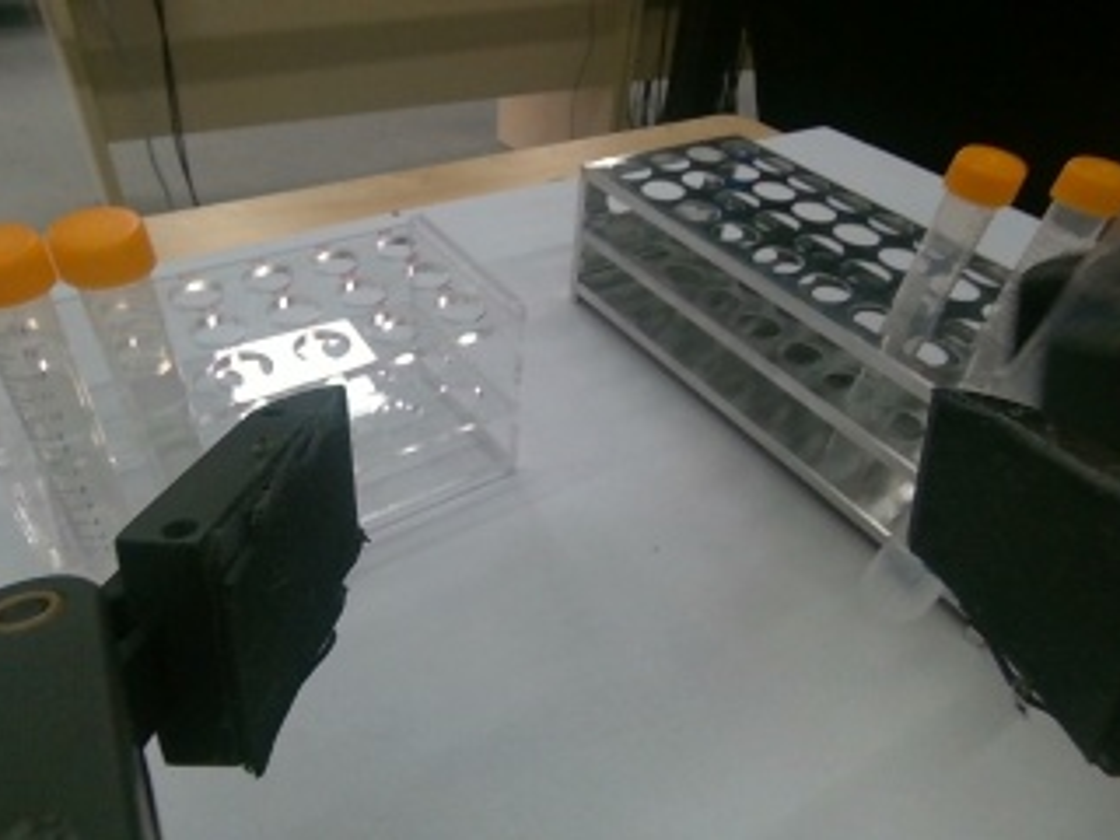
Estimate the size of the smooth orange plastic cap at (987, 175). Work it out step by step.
Physical size ~ 2.0 cm
Endpoints: (954, 162), (1019, 188)
Size in the image = sqrt((1019 - 954)**2 + (188 - 162)**2) = 70 px
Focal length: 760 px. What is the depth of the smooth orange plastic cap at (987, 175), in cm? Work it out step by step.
Depth = focal length * physical size / size in the image = 760 * 2.0 / 70 = 21.7 cm
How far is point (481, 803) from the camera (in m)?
0.200
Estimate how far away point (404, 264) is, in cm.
27.5
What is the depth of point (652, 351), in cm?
35.0
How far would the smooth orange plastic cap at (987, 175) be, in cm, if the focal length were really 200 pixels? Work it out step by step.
Depth = focal length * physical size / size in the image = 200 * 2.0 / 70 = 5.7 cm
